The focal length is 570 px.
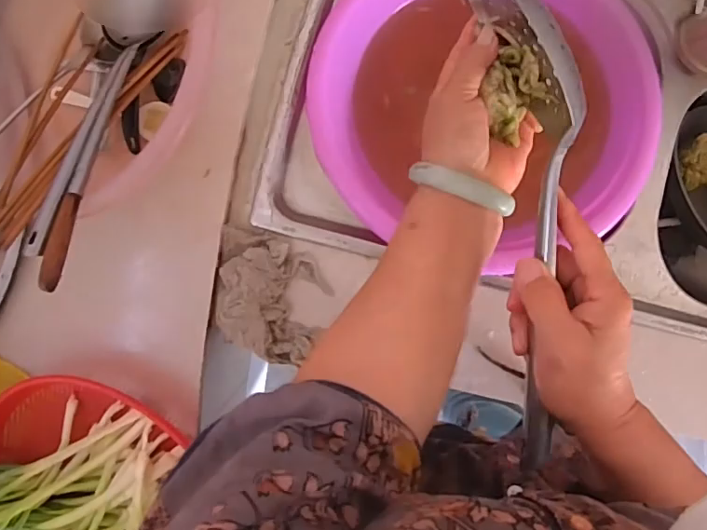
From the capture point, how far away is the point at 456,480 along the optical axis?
1.188 feet

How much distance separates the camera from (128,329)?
22.76 inches

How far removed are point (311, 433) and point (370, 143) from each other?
37.3cm

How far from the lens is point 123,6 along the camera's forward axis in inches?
20.07

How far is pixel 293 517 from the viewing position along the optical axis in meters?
0.261

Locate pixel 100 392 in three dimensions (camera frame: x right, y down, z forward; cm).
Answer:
(-27.5, 13.4, 56.4)

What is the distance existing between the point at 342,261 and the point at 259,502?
1.107 feet

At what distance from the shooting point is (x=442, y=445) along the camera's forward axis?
403mm

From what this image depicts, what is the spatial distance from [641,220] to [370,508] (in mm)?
406

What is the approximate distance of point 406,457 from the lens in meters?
0.315

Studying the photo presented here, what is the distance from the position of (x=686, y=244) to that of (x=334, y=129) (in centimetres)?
44.7

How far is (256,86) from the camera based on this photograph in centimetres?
55.0

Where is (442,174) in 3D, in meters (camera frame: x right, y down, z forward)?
(0.057, -0.058, 0.363)

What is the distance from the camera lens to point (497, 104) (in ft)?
1.237

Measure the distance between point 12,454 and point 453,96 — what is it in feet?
2.054

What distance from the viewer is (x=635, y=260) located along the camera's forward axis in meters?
0.531

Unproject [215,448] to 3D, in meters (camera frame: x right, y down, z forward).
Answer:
(-0.079, 0.102, 0.303)
